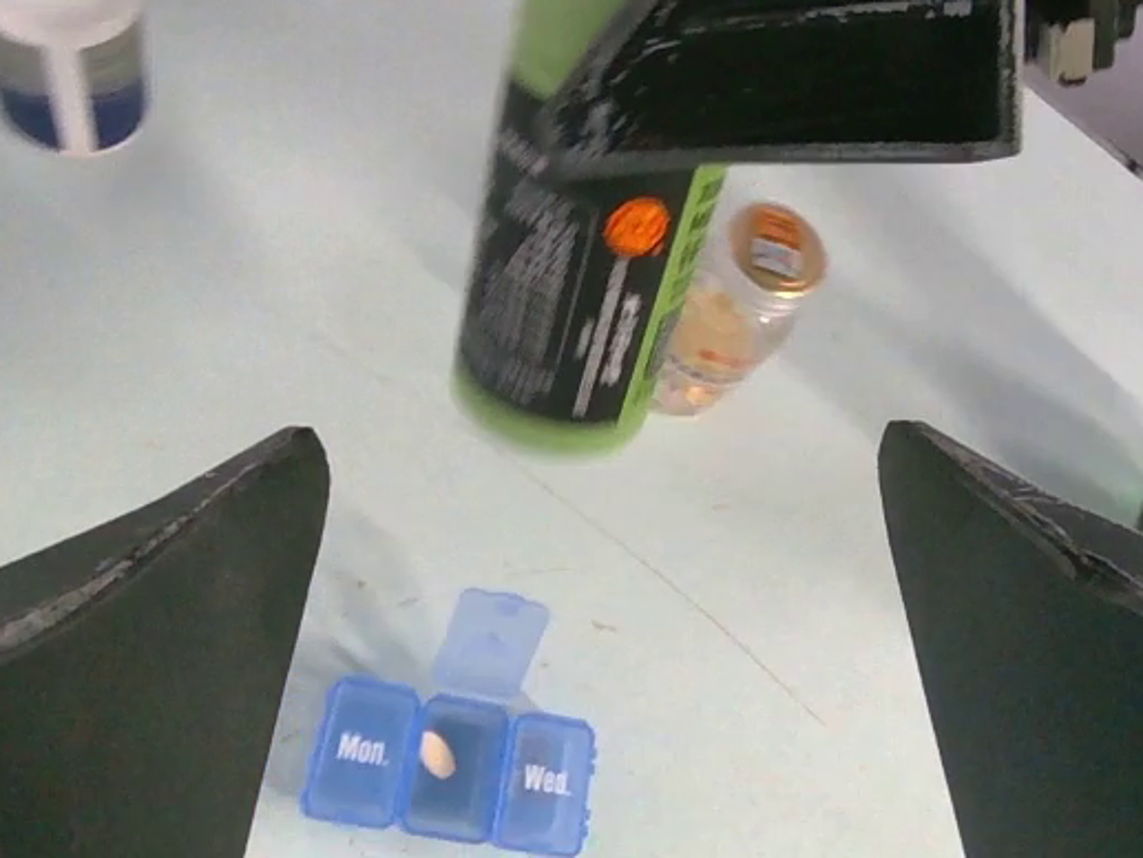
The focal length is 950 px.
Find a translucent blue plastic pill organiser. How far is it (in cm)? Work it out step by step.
Position in the image: (445, 768)
Edge pixels: (331, 694), (593, 734)
Apparent size = sqrt((593 - 331)^2 + (734 - 694)^2) = 265 px
True size: about 8.2 cm
Distance = focal length * true size / apparent size = 950 * 8.2 / 265 = 29.4 cm
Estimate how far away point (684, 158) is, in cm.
17.2
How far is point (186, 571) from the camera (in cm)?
9.9
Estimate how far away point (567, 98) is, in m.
0.172
